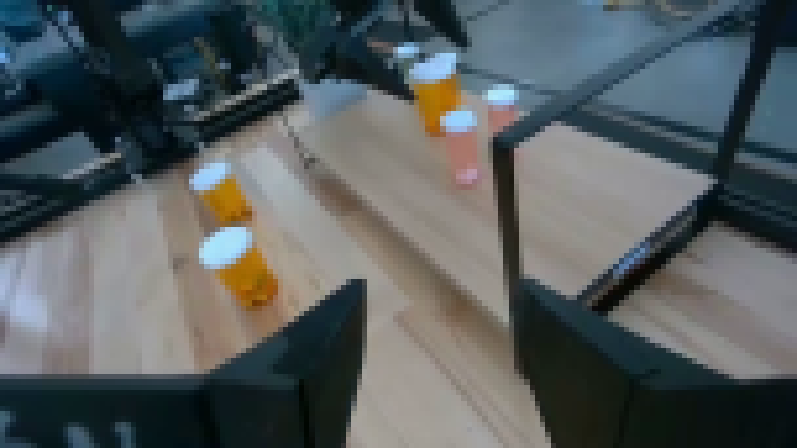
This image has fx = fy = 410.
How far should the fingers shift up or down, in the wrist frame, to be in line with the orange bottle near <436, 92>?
up: 3.8 cm

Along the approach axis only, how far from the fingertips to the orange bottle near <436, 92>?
approximately 32.9 cm

